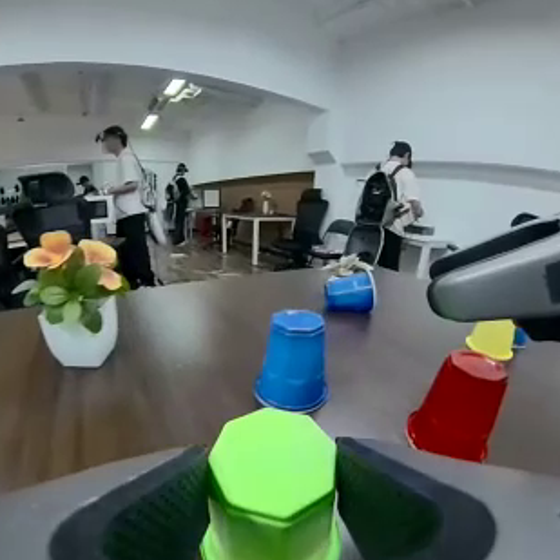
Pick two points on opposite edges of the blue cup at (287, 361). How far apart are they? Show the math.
True size ~ 5.2 cm
Edges: (265, 361), (325, 361)
Size in the image = 325 - 265 = 60 px
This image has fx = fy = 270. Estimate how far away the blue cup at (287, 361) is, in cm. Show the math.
Distance from the camera = focal length * true size / size in the image = 270 * 5.2 / 60 = 23.4 cm
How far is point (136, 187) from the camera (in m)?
2.193
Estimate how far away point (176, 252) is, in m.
4.633
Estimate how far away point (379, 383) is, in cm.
27.8
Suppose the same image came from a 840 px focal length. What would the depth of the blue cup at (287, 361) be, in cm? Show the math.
Distance from the camera = focal length * true size / size in the image = 840 * 5.2 / 60 = 72.8 cm
